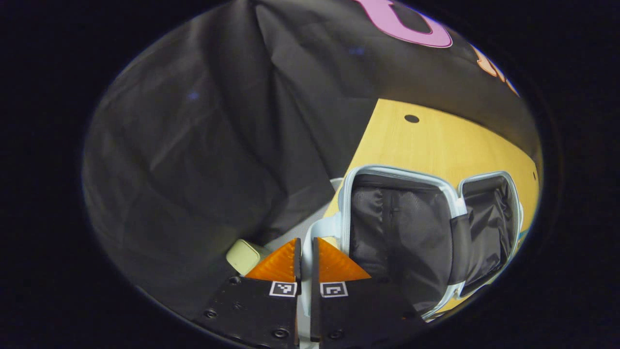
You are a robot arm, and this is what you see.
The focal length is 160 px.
**The open light-blue suitcase at pixel (402, 227) is less than 91 mm from camera, true?**
No.

**Quick one: depth of the black cloth booth wall at pixel (203, 160)?**
~395 mm.

**The surface at (271, 164) to the pale yellow wooden table at pixel (412, 145), how far?**
~569 mm.

**how far away is the pale yellow wooden table at pixel (412, 145) from the camera in this shot**
~272 mm.

**Looking at this photo, would you say the surface at (271, 164) is nearer to the camera than the surface at (266, 103)?**
No.

